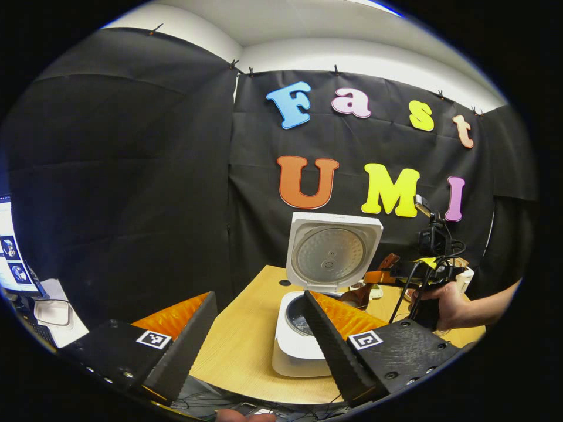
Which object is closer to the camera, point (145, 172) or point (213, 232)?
point (145, 172)

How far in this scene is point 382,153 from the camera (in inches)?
33.14

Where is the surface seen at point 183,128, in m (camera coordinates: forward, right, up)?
(0.649, -0.412, 0.409)

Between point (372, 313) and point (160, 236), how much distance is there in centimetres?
87.1

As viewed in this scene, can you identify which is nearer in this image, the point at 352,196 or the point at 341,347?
the point at 341,347

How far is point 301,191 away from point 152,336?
3.017 feet

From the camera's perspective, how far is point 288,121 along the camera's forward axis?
90.2 centimetres

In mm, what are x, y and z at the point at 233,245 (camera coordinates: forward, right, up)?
(1017, -272, -225)

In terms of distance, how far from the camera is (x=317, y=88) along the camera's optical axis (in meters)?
0.84

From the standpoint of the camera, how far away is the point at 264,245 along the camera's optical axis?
3.287 feet

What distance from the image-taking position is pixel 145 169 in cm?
54.2

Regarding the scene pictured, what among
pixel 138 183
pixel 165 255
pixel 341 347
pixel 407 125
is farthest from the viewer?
pixel 407 125

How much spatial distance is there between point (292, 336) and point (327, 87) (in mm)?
1234

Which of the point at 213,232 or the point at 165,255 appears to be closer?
the point at 165,255

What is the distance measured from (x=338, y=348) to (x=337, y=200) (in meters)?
0.90

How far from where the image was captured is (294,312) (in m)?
0.40

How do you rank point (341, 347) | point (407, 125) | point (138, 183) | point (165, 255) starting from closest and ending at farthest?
point (341, 347), point (138, 183), point (165, 255), point (407, 125)

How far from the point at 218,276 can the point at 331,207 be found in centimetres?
74.7

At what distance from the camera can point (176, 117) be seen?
0.60m

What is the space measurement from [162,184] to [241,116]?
625 millimetres

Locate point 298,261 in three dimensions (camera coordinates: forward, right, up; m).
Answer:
(0.463, 0.046, -0.147)

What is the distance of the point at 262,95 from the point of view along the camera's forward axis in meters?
0.89

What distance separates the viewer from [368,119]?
82.0cm
